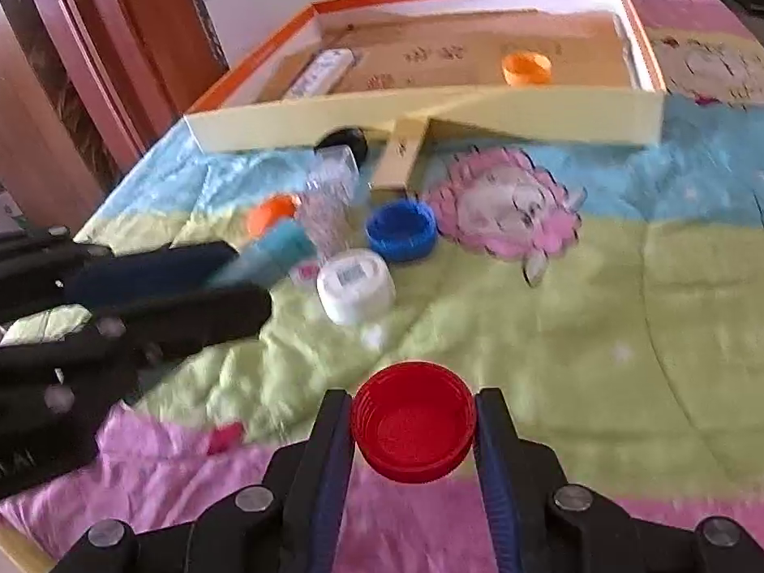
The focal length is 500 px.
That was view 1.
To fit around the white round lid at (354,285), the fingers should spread three centimetres.
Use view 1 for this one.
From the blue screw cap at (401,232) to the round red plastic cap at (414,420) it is twelve centimetres.
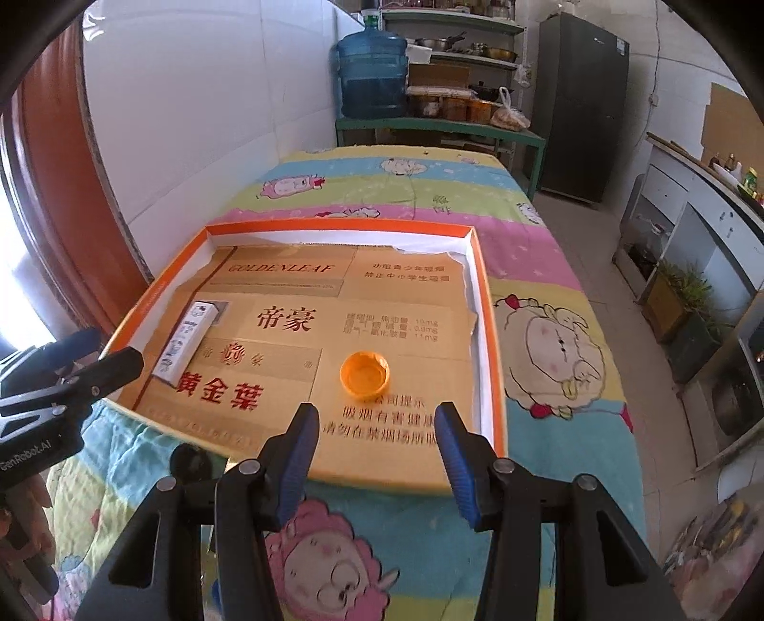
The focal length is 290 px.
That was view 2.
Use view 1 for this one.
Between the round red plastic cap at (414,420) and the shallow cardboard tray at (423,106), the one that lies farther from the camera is the shallow cardboard tray.
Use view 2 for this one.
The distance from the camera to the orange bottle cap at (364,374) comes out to nineteen centimetres.
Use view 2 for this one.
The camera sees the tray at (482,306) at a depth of twenty centimetres.
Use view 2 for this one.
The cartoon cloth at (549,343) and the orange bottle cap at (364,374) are fifteen centimetres apart.
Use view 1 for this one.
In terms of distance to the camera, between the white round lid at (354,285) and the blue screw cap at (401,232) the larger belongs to the blue screw cap.
